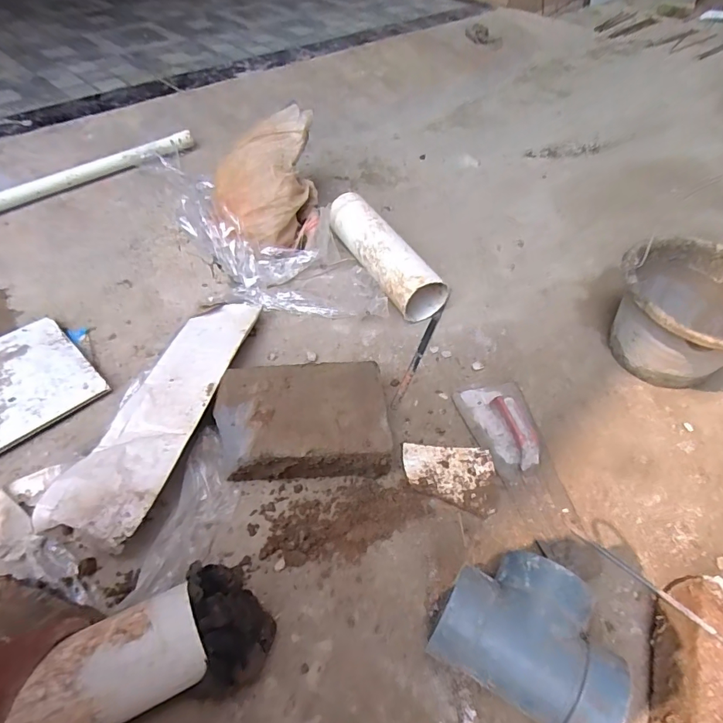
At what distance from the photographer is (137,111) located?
3.815ft

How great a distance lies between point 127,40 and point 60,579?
162.7 cm

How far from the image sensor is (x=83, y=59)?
1.30m

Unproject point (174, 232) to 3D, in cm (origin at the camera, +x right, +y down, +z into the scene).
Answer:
(-39.7, -27.4, 96.0)

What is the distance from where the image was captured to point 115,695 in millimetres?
387

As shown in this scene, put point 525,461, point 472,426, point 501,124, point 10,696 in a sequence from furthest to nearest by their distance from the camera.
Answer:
point 501,124, point 472,426, point 525,461, point 10,696

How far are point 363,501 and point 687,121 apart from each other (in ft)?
5.35

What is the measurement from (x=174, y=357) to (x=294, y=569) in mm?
362

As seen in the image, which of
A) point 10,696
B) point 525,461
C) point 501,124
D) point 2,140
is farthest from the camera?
point 501,124

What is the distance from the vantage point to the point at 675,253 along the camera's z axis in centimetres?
76.6

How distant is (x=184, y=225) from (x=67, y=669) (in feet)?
2.57

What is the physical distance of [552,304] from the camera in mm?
863

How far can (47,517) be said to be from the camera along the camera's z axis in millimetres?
484

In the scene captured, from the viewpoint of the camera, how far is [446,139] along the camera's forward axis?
1.30m

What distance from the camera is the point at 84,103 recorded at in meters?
1.19

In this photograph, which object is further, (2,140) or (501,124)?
(501,124)

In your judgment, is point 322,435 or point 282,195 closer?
point 322,435

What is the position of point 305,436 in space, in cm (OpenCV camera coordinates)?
(-7.0, 9.4, 56.4)

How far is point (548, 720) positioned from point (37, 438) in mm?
692

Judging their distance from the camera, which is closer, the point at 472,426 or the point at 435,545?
the point at 435,545

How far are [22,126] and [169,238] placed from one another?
1.635ft

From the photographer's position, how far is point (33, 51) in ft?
4.43

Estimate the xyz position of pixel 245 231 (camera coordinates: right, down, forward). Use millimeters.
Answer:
(-220, -245, 855)
